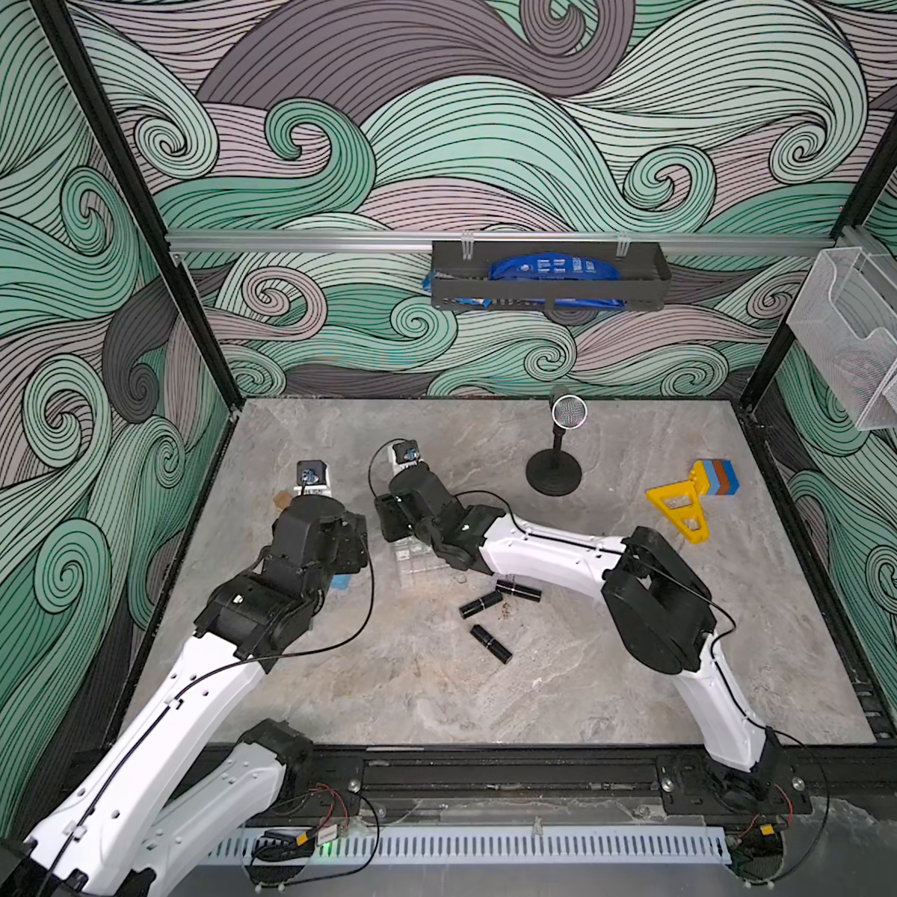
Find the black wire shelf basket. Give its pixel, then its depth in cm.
(468, 276), 94.6 cm
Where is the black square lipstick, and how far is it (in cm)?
(504, 655), 85.3 cm
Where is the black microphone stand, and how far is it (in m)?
(554, 472), 1.092 m
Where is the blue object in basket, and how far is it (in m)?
(529, 267), 0.944 m
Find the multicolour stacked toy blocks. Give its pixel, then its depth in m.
(721, 478), 1.061 m
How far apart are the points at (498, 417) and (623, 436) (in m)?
0.274
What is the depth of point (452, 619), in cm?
90.6
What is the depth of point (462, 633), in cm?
89.0
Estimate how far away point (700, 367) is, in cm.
122.7
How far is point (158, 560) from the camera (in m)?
0.982
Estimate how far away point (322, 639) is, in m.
0.880
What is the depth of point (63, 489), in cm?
75.3
